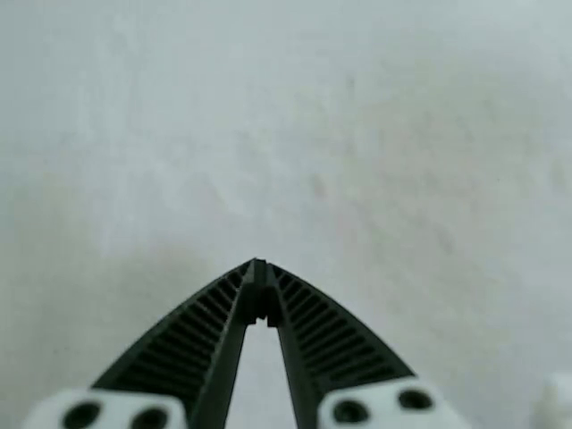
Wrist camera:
point [502, 278] depth estimate:
0.180 m
measured depth of point [446, 257]:
0.184 m
point [80, 128] farther than point [34, 281] by:
0.030 m
